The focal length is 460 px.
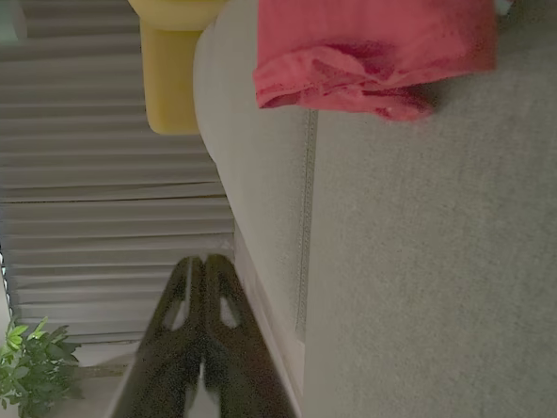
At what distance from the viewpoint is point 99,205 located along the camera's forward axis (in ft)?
12.065

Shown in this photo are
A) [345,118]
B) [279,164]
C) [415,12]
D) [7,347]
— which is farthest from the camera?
[7,347]

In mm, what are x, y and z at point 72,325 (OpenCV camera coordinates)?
(-1865, 1060, 3943)

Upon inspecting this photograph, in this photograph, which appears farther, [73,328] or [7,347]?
[73,328]

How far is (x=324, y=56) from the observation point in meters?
0.192

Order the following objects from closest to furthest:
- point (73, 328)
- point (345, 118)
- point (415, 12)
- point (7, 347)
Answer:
1. point (415, 12)
2. point (345, 118)
3. point (7, 347)
4. point (73, 328)

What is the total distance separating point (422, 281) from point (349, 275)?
0.272 feet

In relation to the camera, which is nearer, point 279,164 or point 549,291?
point 549,291

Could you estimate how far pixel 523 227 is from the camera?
160 millimetres

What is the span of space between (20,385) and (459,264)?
3.602 meters

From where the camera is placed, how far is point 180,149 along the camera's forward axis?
3.676 metres

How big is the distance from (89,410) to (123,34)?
9.234 ft

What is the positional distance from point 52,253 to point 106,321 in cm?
80.0

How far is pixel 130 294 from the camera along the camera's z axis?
13.000ft

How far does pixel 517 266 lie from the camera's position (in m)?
0.162

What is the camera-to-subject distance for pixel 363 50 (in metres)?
0.179

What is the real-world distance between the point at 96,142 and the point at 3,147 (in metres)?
0.741

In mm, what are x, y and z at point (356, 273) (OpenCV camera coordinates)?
(45, 39, 285)

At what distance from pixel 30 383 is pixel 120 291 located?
3.649 feet

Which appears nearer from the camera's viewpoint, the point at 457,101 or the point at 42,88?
the point at 457,101

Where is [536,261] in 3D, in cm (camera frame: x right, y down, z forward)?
(7.8, 1.6, 15.5)

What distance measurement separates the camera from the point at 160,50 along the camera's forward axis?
2.600 metres

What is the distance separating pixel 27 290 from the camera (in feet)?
12.383
